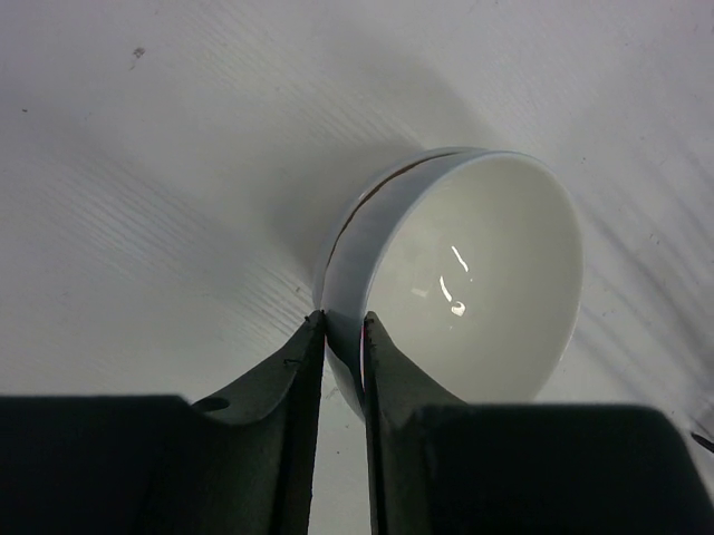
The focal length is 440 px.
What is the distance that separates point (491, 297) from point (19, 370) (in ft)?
0.75

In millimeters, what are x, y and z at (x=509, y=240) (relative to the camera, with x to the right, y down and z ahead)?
(63, -14, 190)

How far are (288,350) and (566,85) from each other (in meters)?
0.22

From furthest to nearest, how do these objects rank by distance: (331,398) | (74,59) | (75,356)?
(331,398) → (75,356) → (74,59)

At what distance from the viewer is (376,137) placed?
0.22 metres

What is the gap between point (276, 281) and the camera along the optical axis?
227mm

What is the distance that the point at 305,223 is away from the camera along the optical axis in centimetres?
22.3

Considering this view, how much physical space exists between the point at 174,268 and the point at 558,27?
0.775 ft

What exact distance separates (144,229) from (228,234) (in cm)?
3.8

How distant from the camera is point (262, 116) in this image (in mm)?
206

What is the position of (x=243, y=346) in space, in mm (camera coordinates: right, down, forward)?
(-64, 40, 231)

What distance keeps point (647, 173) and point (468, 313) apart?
0.531ft

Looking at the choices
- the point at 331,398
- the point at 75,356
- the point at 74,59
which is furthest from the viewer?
the point at 331,398

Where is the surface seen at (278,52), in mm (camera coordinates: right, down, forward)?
(-40, -101, 201)

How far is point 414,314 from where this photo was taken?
207 millimetres

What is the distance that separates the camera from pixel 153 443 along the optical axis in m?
0.04

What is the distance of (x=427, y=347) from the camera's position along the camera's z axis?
20.4cm

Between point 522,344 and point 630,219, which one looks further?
point 630,219

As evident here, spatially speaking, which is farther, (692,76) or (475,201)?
(692,76)

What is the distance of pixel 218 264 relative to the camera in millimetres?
217

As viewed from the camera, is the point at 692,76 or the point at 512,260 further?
the point at 692,76

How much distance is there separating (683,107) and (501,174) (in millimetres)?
176

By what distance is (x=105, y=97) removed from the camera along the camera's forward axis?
0.19 m
